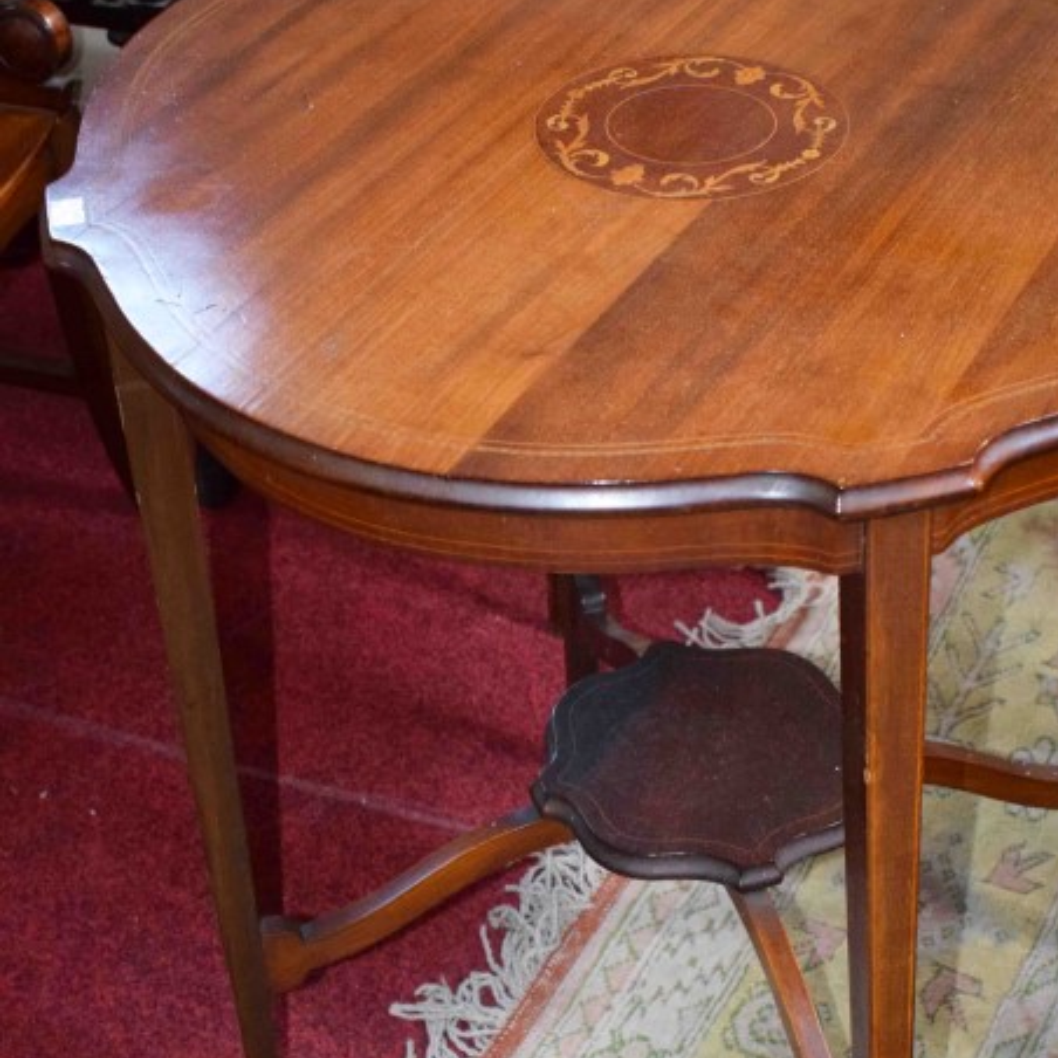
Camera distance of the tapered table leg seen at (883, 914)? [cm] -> The depth of the tapered table leg seen at (883, 914) is 185.1 centimeters.
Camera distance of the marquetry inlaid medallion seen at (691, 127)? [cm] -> The depth of the marquetry inlaid medallion seen at (691, 127) is 199.0 centimeters.
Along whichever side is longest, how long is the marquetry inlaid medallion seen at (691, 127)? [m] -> Lengthwise, the marquetry inlaid medallion seen at (691, 127) comes in at around 0.194 meters.
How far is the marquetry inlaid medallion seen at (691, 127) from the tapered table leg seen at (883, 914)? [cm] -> Going straight from the marquetry inlaid medallion seen at (691, 127) to the tapered table leg seen at (883, 914) covers 51.4 centimeters.
